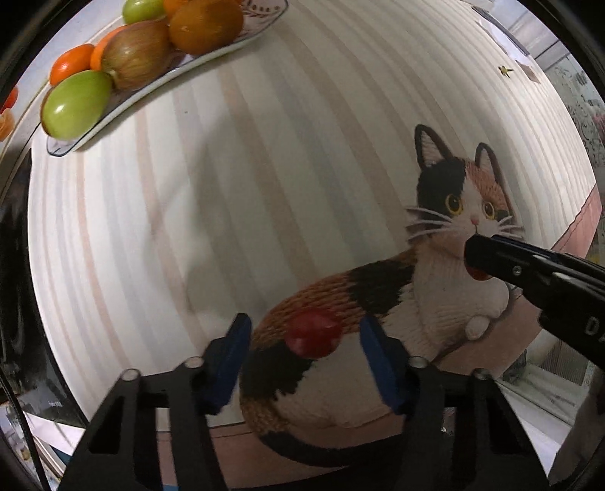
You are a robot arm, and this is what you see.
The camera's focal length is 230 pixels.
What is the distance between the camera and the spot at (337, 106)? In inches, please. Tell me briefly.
The depth of the spot at (337, 106) is 5.3 inches.

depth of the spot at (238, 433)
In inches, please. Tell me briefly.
The spot at (238, 433) lies at roughly 5.1 inches from the camera.

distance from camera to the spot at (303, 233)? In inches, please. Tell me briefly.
Along the camera's viewing axis, the spot at (303, 233) is 5.3 inches out.

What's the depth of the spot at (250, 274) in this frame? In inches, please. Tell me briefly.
Along the camera's viewing axis, the spot at (250, 274) is 5.2 inches out.

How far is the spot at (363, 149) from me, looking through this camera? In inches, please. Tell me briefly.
Looking through the camera, the spot at (363, 149) is about 5.3 inches away.

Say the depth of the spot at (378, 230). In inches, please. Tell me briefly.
The distance from the camera to the spot at (378, 230) is 5.3 inches.

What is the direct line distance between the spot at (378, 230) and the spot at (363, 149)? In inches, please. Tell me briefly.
The spot at (378, 230) and the spot at (363, 149) are 2.1 inches apart.

